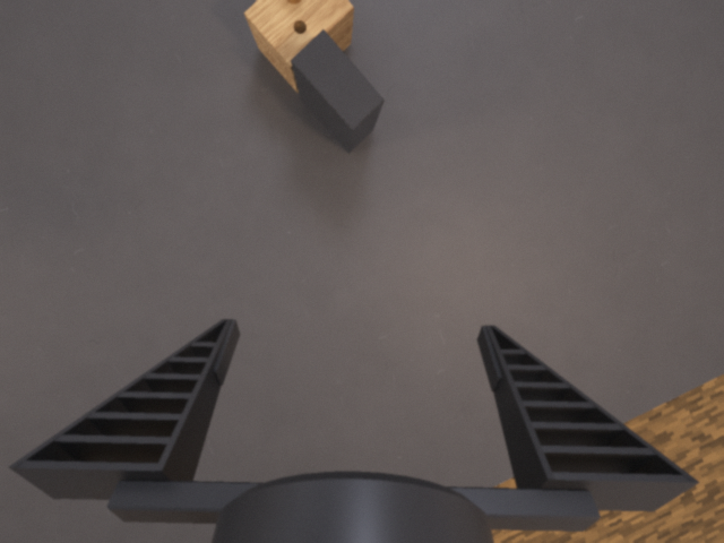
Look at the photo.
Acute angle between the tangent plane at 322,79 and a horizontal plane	0°
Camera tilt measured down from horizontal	82°
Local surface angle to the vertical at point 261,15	90°
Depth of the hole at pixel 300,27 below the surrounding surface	1.2 centimetres
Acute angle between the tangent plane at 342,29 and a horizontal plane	90°
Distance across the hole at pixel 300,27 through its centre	1.2 centimetres
